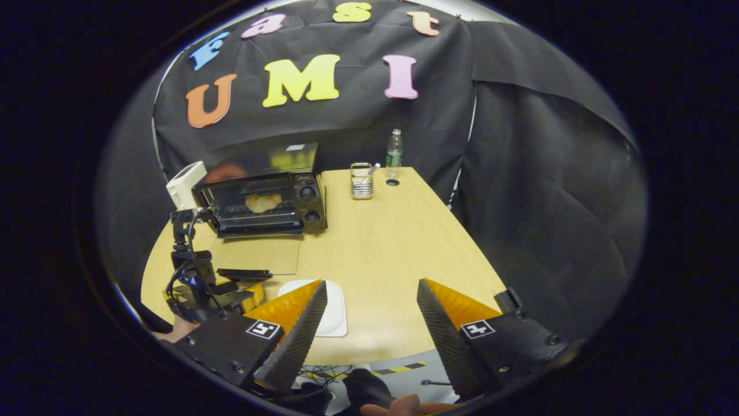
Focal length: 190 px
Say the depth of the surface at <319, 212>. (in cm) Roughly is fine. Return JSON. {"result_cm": 43}
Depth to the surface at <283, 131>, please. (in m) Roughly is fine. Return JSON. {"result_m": 0.73}
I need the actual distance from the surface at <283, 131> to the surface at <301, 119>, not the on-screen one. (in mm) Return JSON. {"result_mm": 105}
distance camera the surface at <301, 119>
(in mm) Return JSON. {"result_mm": 724}
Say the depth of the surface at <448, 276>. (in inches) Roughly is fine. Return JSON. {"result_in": 14}
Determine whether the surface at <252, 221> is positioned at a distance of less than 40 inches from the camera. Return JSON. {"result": true}
